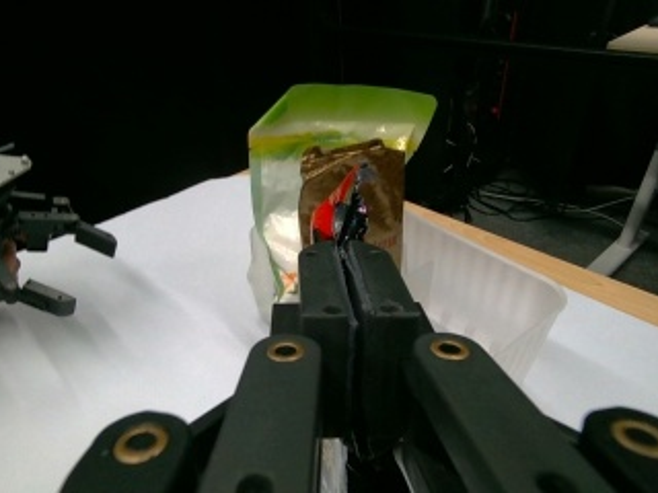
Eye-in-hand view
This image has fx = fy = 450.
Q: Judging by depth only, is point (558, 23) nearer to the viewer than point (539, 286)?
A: No
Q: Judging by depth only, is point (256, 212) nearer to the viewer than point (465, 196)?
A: Yes
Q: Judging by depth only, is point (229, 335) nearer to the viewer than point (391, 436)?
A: No
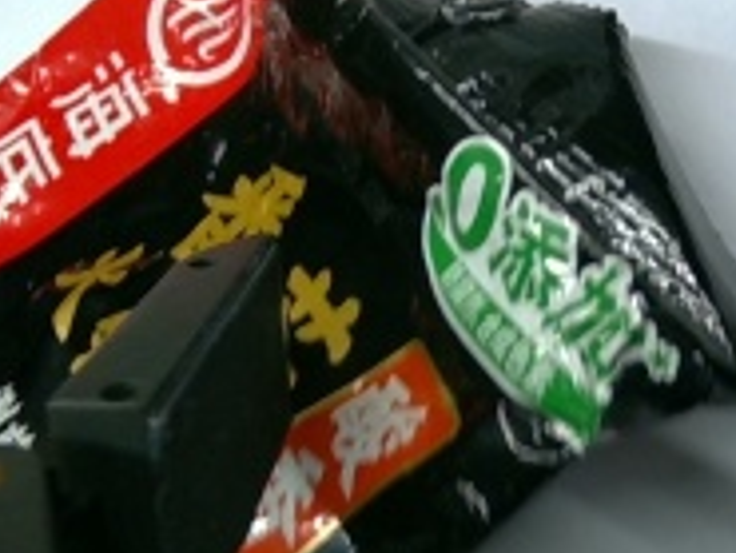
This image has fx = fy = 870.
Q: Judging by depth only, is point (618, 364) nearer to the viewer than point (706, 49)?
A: Yes
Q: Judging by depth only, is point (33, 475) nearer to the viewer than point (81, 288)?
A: Yes
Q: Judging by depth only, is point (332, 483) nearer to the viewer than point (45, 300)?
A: Yes
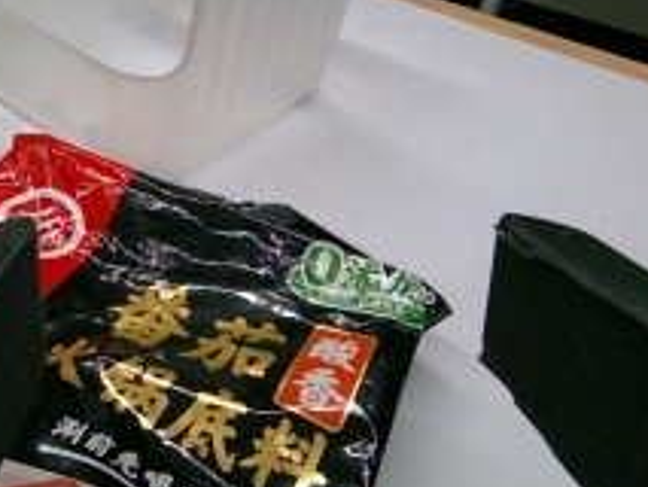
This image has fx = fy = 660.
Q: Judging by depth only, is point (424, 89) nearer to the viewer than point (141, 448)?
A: No
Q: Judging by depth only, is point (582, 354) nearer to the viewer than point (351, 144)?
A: Yes
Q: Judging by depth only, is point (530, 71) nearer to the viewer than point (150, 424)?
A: No
